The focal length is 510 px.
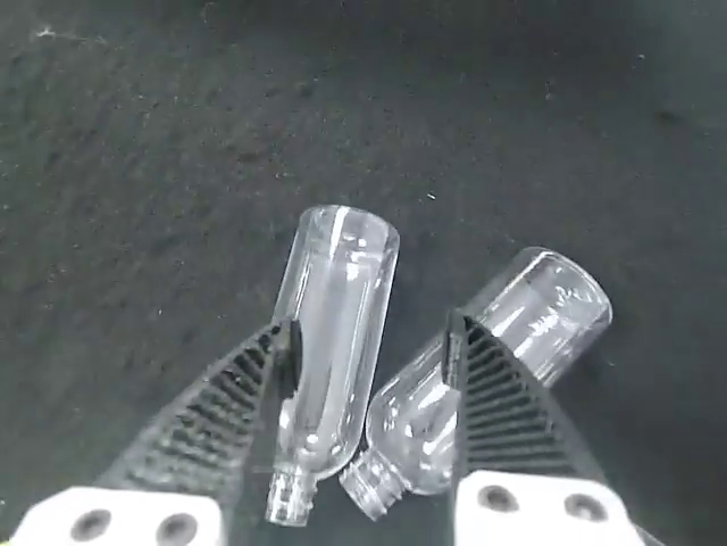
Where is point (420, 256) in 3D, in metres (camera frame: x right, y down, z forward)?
(0.029, -0.005, 0.235)

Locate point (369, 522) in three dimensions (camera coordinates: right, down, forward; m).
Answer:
(0.004, 0.097, 0.197)

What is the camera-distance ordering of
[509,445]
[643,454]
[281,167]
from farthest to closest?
[281,167]
[643,454]
[509,445]

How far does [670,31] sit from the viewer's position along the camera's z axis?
0.27 metres

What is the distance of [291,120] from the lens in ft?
0.89

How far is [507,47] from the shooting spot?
0.899 feet

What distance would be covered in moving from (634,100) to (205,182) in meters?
0.22

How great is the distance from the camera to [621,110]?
0.830 feet

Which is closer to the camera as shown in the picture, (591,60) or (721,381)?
(721,381)

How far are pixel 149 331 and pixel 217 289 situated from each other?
36 mm

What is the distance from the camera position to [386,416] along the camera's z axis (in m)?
0.20

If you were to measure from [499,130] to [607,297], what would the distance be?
10.0cm

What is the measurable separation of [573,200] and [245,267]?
155 millimetres

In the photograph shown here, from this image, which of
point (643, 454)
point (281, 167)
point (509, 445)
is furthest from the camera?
point (281, 167)

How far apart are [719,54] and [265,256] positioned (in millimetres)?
250

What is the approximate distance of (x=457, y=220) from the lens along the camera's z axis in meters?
0.24

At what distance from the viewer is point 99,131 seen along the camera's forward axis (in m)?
0.27

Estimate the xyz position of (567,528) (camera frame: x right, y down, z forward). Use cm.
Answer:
(3.0, 3.7, 7.3)

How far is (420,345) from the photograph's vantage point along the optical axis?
0.721 ft

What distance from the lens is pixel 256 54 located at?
11.23 inches

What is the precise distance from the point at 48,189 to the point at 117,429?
0.13m

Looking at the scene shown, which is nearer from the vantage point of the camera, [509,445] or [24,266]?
[509,445]

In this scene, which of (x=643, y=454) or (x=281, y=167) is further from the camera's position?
(x=281, y=167)
